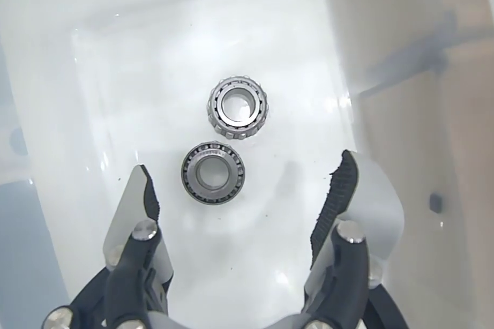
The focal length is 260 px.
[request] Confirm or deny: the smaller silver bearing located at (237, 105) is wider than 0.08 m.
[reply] no
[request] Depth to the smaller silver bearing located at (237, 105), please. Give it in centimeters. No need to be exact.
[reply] around 16 cm
